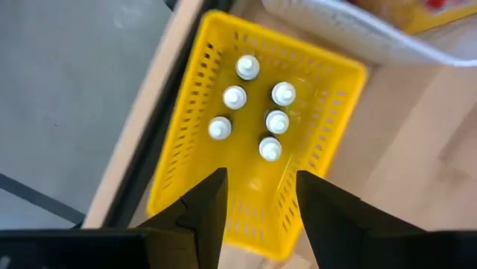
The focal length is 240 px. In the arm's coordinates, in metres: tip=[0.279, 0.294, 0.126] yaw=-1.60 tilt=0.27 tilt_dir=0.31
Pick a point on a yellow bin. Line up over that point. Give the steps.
Yellow bin: pixel (326, 77)
Where the gripper would land: (263, 152)
Error right in the image: about 0.049 m
Error up in the image: about 0.057 m
Image right, in the arm's axes = (cos(yaw), sin(yaw)) = (cos(-1.60), sin(-1.60)) = (-0.029, -1.000)
Image up, in the arm's axes = (-sin(yaw), cos(yaw)) = (1.000, -0.029)
Move = error right * image right + error up * image up = 0.049 * (-0.029, -1.000) + 0.057 * (1.000, -0.029) = (0.056, -0.051) m
New position = tip + move = (0.279, 0.294) + (0.056, -0.051) = (0.335, 0.243) m
Length of the move = sqrt(0.056^2 + (-0.051)^2) = 0.076 m
Lined up before the move (within 0.02 m)? 0.076 >= 0.02, so no
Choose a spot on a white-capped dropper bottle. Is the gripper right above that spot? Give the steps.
White-capped dropper bottle: pixel (247, 66)
Where the gripper would land: (263, 152)
Error right in the image: about -0.011 m
Error up in the image: about 0.064 m
Image right, in the arm's axes = (cos(yaw), sin(yaw)) = (cos(-1.60), sin(-1.60)) = (-0.029, -1.000)
Image up, in the arm's axes = (-sin(yaw), cos(yaw)) = (1.000, -0.029)
Move = error right * image right + error up * image up = -0.011 * (-0.029, -1.000) + 0.064 * (1.000, -0.029) = (0.064, 0.009) m
New position = tip + move = (0.279, 0.294) + (0.064, 0.009) = (0.343, 0.303) m
Length of the move = sqrt(0.064^2 + 0.009^2) = 0.065 m
Lined up (within 0.02 m)? 0.065 >= 0.02, so no
